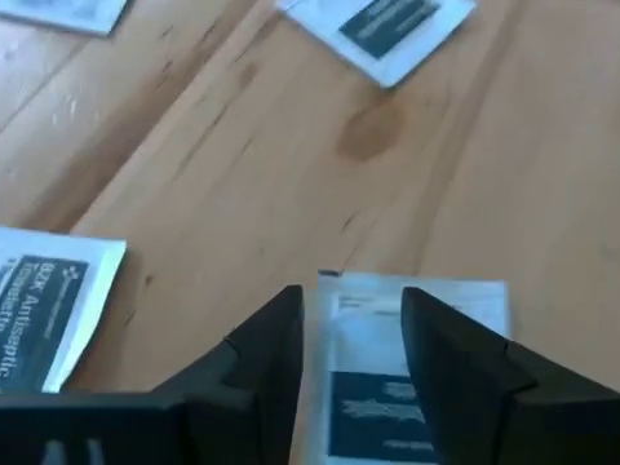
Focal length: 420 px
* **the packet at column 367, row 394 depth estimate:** 4.4 inches
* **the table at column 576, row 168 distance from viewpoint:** 5.4 inches
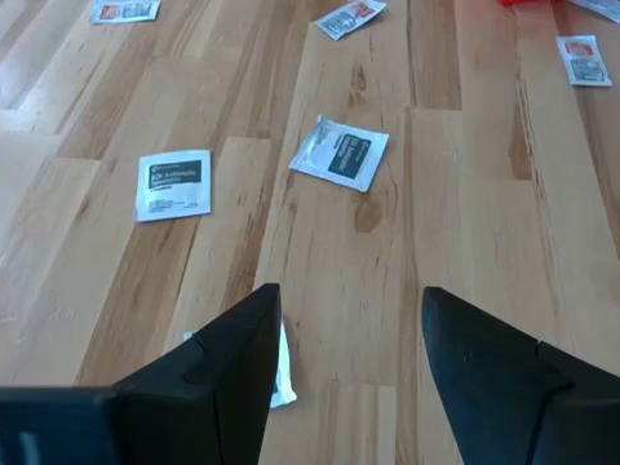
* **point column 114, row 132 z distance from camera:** 12.9 inches
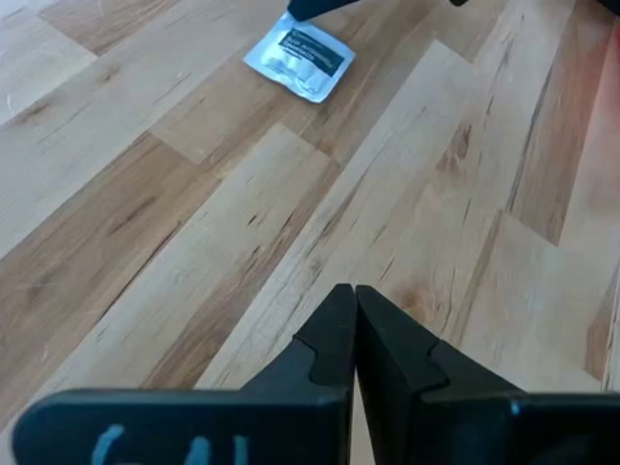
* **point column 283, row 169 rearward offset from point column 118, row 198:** 1.2 inches
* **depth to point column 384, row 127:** 9.8 inches
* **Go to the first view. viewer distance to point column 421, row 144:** 5.5 inches
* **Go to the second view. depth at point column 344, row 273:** 10.1 inches
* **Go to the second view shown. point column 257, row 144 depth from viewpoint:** 12.3 inches
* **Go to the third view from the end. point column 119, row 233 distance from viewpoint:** 5.1 inches
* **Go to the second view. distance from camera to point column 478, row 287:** 9.7 inches
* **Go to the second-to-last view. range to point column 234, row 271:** 10.3 inches
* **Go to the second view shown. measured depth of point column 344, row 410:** 8.5 inches
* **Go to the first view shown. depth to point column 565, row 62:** 6.1 inches
